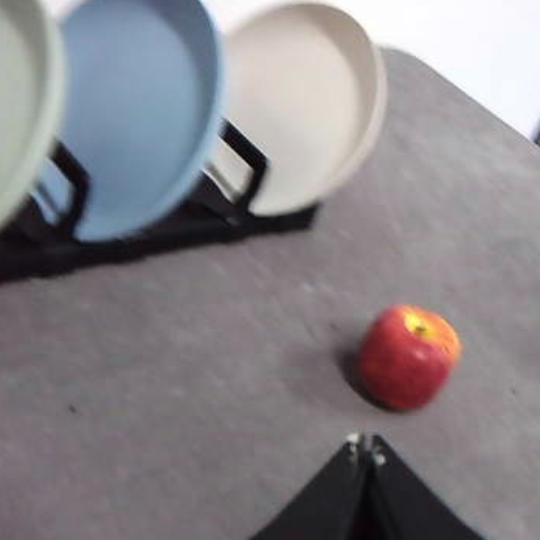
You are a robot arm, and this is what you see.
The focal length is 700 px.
### Swinging the camera right or left would put the rack at pixel (x=34, y=247) closer to the centre of view. Which is it?
left

### Someone facing the camera is told to glance toward the rack at pixel (x=34, y=247). With 12 o'clock straight ahead, should they glance nearer 3 o'clock or 9 o'clock?
3 o'clock

